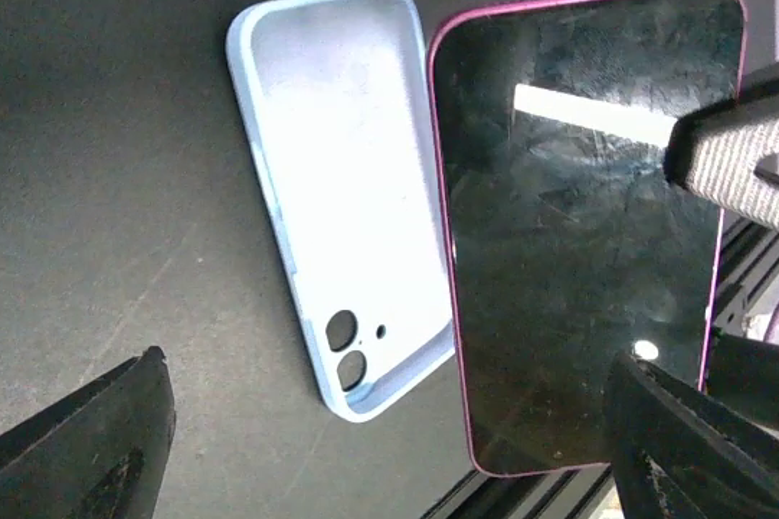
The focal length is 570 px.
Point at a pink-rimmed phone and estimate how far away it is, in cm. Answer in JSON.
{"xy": [582, 261], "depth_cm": 14.5}
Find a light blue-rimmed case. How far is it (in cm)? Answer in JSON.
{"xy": [327, 65], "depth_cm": 19.7}
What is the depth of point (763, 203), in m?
0.13
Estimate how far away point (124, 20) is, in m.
0.16
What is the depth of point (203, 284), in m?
0.18
